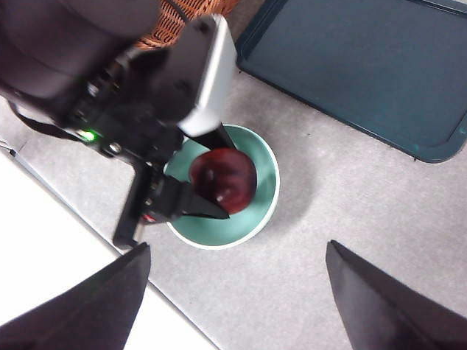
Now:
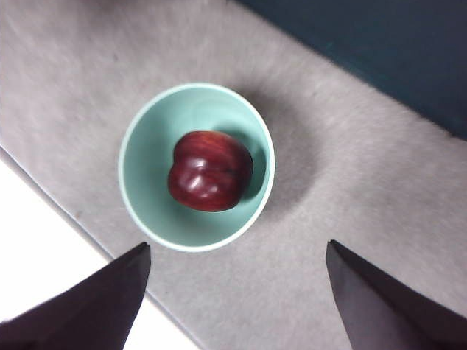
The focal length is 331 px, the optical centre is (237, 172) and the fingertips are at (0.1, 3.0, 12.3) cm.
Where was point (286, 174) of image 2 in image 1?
[289, 195]
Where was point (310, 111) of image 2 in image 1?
[305, 147]
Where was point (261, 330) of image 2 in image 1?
[274, 330]
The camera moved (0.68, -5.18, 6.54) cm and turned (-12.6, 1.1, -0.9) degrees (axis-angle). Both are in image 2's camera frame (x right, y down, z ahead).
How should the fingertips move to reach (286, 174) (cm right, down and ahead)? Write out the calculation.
Match in image 1: (289, 195)
Lens distortion: small
Corrected for the turn = (289, 195) rotated by (12.6, -1.1, 0.9) degrees = (283, 123)
Disparity in y = 123 - 174 = -51 px
Pixels from centre = 123 - 172 = -49 px
Depth = (focal length * move down - pixels from centre * move ahead) / disparity = (331 * (-5.18) - (-49) * 6.54) / (-51) = (-1714.58 - (-320.46)) / (-51) = -1394.12 / (-51) = 27.3 cm
Right of the camera = (x - centre x) * depth / focal length = (286 - 237) * 27.3 / 331 = 4.0 cm
Down from the camera = (y - centre y) * depth / focal length = (174 - 172) * 27.3 / 331 = 0.2 cm
Offset = (right, down, depth) - fingertips = (4.0, 0.2, 27.3) - (0.1, 3.0, 12.3) = (3.9, -2.8, 15.0) cm
Between the fingers? no
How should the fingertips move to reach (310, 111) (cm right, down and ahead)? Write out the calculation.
Match in image 1: (305, 147)
Lens distortion: small
Corrected for the turn = (305, 147) rotated by (12.6, -1.1, 0.9) degrees = (302, 73)
Disparity in y = 73 - 111 = -38 px
Pixels from centre = 73 - 172 = -99 px
Depth = (focal length * move down - pixels from centre * move ahead) / disparity = (331 * (-5.18) - (-99) * 6.54) / (-38) = (-1714.58 - (-647.46)) / (-38) = -1067.12 / (-38) = 28.1 cm
Right of the camera = (x - centre x) * depth / focal length = (310 - 237) * 28.1 / 331 = 6.2 cm
Down from the camera = (y - centre y) * depth / focal length = (111 - 172) * 28.1 / 331 = -5.2 cm
Offset = (right, down, depth) - fingertips = (6.2, -5.2, 28.1) - (0.1, 3.0, 12.3) = (6.1, -8.2, 15.8) cm
Between the fingers? no
